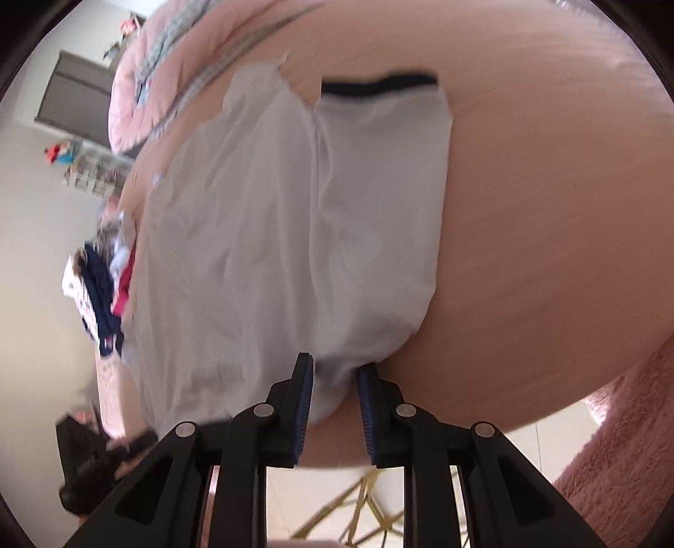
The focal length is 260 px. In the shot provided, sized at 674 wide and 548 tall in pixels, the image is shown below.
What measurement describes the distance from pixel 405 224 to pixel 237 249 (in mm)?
122

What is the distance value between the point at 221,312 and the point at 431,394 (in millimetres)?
152

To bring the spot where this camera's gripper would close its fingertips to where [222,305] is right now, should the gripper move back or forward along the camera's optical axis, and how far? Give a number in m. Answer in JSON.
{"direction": "forward", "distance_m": 0.051}

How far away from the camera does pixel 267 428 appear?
71mm

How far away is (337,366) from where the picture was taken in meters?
0.117

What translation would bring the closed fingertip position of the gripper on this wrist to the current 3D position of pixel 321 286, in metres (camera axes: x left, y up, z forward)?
(0.009, 0.039, 0.003)

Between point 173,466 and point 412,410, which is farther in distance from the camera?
point 412,410

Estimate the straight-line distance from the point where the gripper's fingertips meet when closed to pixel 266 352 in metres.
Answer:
0.044

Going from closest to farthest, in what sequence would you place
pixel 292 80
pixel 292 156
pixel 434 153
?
pixel 434 153 → pixel 292 156 → pixel 292 80

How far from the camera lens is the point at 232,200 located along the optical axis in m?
0.202

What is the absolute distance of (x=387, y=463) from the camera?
6.5cm

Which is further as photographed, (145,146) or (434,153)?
(145,146)

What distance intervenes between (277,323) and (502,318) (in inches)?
4.49

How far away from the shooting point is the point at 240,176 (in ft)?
0.669

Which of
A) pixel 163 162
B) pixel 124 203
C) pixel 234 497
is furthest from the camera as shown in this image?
pixel 124 203

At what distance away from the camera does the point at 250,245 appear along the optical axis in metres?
0.173

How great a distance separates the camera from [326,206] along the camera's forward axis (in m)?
0.135

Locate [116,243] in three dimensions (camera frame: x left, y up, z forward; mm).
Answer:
(465, 104, 396)

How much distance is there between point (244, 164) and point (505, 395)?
0.819 feet

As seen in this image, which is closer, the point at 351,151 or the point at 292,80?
the point at 351,151

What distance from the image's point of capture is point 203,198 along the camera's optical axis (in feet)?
0.768

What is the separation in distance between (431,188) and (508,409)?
10.6 cm

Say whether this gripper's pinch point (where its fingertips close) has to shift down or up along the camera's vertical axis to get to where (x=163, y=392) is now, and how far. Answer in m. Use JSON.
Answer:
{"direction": "down", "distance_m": 0.068}

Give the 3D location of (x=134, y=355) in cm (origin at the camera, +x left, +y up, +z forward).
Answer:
(29.2, -9.2, 28.4)

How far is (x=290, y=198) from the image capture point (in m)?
0.156

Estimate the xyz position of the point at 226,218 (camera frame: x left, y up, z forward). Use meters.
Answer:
(0.093, 0.062, 0.201)

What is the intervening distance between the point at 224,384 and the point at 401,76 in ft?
0.811
